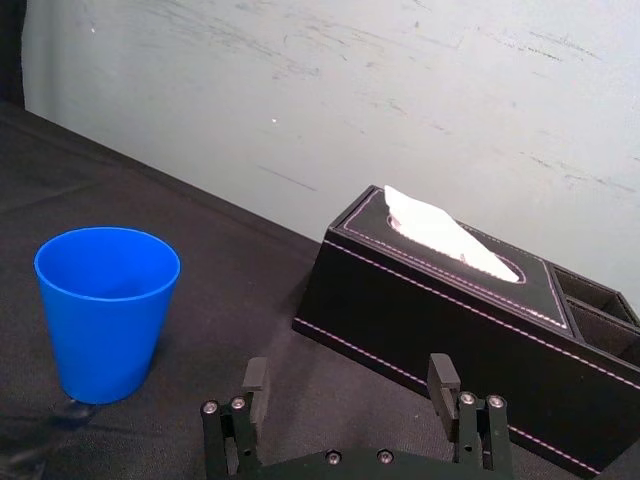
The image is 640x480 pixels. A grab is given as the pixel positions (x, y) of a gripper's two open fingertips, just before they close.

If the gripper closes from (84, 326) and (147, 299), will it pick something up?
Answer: No

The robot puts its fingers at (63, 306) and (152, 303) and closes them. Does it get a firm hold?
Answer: No

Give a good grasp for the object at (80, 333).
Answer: [[9, 306], [192, 303]]

